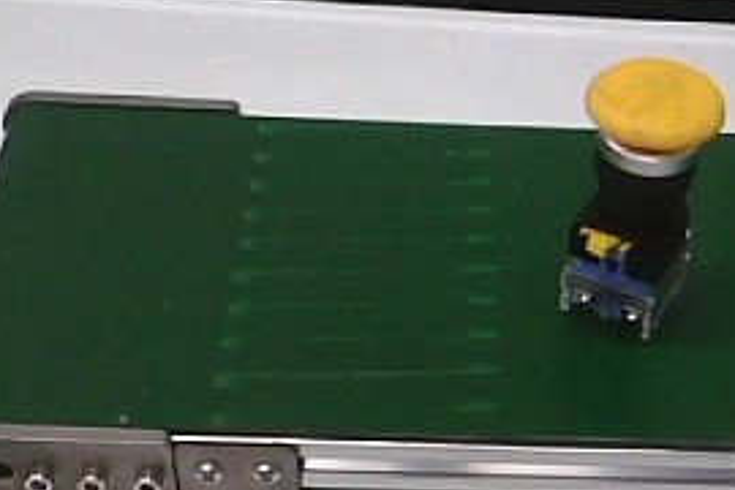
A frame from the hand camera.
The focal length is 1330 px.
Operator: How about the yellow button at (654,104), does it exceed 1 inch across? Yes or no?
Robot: Yes.
